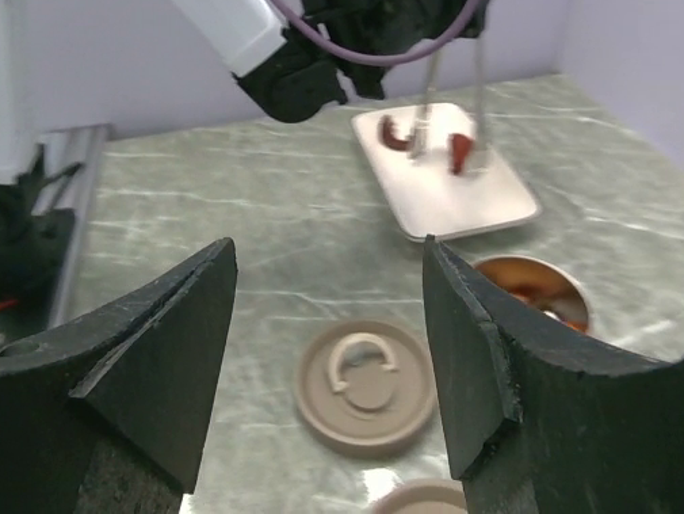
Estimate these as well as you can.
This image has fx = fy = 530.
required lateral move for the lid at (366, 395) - right
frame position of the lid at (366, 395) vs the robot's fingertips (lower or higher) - lower
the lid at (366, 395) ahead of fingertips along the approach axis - 5.7 cm
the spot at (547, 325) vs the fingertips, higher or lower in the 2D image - lower
